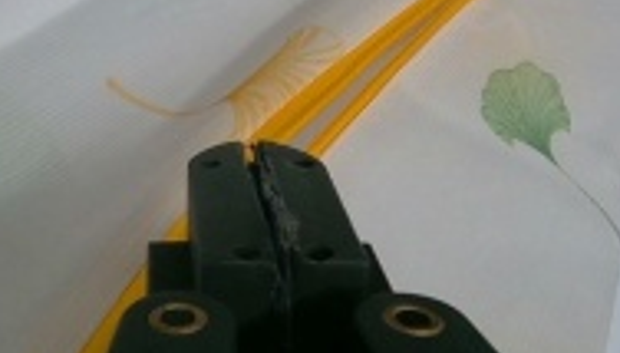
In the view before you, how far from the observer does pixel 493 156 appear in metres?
0.23

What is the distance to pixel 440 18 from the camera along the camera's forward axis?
244 mm

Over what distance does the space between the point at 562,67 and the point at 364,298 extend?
0.21m

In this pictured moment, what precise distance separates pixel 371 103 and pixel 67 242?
10.0 cm

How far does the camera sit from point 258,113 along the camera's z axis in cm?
18.0

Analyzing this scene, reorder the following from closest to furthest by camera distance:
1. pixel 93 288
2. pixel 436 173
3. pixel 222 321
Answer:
pixel 222 321 < pixel 93 288 < pixel 436 173

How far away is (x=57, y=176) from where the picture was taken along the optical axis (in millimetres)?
146

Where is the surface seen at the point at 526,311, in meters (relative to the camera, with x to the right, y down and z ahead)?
(0.057, 0.037, 0.208)

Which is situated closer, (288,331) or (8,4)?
(288,331)

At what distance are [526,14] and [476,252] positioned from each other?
109mm

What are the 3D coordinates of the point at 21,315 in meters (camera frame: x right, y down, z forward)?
(-0.055, 0.027, 0.130)

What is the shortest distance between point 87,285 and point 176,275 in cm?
6.0

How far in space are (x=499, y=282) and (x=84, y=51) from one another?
5.00 inches

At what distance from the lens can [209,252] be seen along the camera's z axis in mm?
83

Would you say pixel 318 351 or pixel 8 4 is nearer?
pixel 318 351

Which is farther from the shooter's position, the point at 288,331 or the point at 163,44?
the point at 163,44

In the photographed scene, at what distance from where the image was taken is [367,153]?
200mm

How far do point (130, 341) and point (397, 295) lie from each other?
29mm

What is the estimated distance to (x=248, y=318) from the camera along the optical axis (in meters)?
0.08

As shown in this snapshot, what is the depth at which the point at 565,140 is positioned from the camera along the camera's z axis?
25.3 centimetres

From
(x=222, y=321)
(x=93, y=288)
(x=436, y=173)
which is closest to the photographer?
(x=222, y=321)

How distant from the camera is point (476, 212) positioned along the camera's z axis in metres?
0.21

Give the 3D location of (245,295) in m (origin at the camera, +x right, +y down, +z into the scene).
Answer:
(-0.008, 0.014, 0.082)
